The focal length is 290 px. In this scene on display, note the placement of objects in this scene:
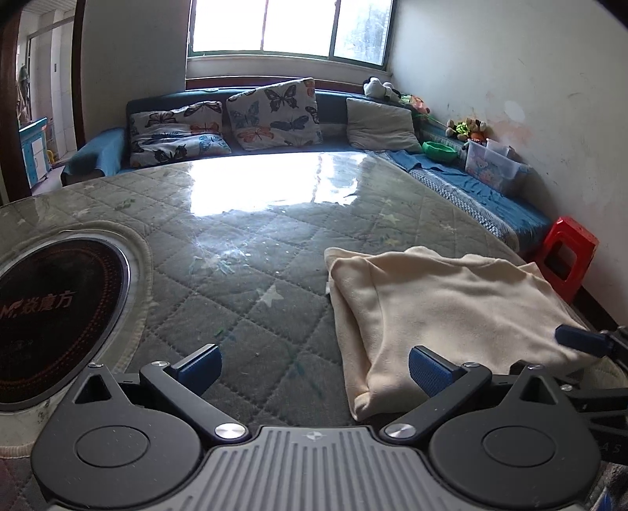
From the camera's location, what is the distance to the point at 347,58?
7.682ft

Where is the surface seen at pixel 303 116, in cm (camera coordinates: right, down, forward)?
(-7.4, -107.1, 173.3)

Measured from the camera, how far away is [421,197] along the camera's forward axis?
1.497 feet

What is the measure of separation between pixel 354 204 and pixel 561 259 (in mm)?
1674

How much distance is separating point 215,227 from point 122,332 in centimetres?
16.2

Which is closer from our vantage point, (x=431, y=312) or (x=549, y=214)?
(x=431, y=312)

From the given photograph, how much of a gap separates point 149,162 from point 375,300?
1.566m

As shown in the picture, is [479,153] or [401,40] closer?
[479,153]

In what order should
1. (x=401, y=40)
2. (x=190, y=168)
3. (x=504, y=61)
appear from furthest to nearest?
(x=401, y=40), (x=504, y=61), (x=190, y=168)

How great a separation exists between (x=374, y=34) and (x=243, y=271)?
3302 millimetres

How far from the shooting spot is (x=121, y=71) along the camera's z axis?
1.216 meters

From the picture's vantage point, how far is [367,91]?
6.634ft

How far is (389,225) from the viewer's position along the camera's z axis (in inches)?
14.15

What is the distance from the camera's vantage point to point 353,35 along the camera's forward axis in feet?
7.197

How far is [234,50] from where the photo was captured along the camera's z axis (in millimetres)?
1967

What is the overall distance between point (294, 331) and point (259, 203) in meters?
0.215

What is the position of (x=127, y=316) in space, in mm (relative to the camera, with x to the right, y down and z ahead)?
(-155, 32, 203)

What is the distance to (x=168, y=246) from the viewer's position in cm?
27.7

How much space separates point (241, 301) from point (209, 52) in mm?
2749

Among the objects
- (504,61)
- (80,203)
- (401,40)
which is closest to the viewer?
(80,203)

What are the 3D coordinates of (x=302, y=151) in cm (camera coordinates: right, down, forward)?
(-7.6, -78.1, 169.4)

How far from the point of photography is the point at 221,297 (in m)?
0.231

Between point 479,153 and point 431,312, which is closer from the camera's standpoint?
point 431,312
